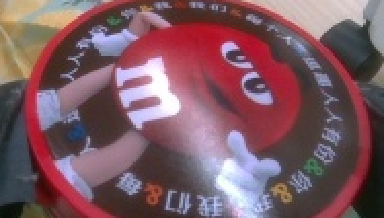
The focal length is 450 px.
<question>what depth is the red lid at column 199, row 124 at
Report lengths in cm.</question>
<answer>7.8 centimeters</answer>
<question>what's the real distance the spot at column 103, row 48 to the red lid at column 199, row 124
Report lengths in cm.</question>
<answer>2.5 centimeters</answer>
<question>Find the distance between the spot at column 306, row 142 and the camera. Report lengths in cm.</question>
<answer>7.9 centimeters</answer>
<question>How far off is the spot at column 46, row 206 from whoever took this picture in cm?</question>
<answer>7.6 centimeters</answer>
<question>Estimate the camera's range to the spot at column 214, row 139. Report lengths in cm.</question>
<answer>7.7 centimeters</answer>
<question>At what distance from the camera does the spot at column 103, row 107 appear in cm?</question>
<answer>7.8 centimeters</answer>
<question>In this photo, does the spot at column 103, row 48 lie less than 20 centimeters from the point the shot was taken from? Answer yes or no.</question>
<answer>Yes</answer>
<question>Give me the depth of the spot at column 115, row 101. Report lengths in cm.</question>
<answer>7.9 centimeters</answer>
